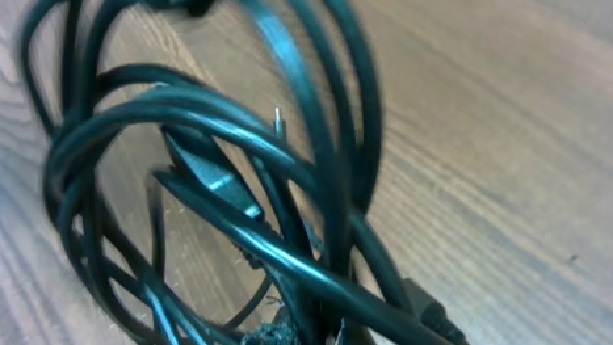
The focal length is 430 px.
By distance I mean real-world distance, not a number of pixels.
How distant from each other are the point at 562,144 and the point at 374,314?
1.101ft

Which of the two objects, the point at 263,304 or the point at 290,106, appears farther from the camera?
the point at 290,106

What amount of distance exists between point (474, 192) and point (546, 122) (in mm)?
108

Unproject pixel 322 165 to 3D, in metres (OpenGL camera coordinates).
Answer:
(0.003, 0.001, -0.077)

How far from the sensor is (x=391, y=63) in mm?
423

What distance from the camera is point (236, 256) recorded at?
0.296 m

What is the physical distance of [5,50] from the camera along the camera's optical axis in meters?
0.482

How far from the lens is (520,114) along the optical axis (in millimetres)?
365

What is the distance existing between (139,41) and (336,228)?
1.533 ft

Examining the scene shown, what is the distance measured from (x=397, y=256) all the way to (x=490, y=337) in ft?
0.246

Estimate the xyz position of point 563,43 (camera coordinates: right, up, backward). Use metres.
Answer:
(0.268, 0.134, -0.426)

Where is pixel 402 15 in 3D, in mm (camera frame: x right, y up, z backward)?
(110, 180, -479)

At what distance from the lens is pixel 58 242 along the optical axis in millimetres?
315

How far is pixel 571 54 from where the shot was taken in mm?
414

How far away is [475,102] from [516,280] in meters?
0.173

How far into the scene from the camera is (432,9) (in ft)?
1.581

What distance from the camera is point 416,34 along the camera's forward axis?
453mm

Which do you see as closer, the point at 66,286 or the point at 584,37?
the point at 66,286

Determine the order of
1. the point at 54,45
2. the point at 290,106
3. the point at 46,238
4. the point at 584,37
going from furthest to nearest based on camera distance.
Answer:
the point at 54,45 → the point at 584,37 → the point at 290,106 → the point at 46,238

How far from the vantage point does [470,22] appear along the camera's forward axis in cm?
46.1

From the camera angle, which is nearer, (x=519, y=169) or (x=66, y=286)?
(x=66, y=286)

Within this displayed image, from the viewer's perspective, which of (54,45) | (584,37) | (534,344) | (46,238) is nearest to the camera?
(534,344)

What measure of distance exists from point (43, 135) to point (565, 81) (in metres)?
0.481
